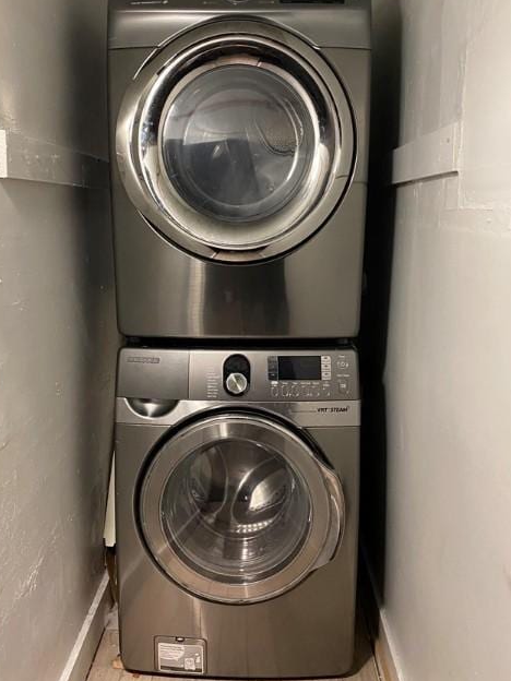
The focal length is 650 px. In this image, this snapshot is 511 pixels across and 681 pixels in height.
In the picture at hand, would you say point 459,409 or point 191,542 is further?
point 191,542

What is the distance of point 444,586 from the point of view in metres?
1.25

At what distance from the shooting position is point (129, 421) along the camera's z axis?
5.23 ft

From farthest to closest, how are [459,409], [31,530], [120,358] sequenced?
[120,358] > [31,530] > [459,409]

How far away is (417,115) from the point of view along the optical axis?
1.45m

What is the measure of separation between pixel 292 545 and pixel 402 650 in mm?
358

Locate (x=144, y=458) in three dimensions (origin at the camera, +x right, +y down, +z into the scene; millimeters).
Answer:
(-271, 289, 1600)

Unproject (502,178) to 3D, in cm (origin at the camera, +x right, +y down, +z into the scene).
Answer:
(36, -23, 93)

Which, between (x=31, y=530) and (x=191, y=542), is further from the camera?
(x=191, y=542)

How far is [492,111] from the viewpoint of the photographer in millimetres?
982

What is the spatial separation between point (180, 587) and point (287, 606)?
0.90 ft

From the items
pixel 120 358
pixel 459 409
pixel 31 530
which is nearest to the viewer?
pixel 459 409

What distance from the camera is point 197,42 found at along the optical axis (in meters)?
1.45

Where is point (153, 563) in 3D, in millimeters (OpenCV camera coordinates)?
(-257, 562, 1658)

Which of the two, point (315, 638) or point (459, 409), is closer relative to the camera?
point (459, 409)

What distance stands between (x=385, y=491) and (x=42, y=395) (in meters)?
0.94

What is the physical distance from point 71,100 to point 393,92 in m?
0.84

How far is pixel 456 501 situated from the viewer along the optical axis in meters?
1.17

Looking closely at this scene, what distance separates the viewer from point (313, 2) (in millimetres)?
1473

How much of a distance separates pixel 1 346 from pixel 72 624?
2.77ft

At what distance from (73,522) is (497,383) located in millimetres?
1135

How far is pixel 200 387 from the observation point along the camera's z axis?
5.17 ft

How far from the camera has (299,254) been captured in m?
1.54
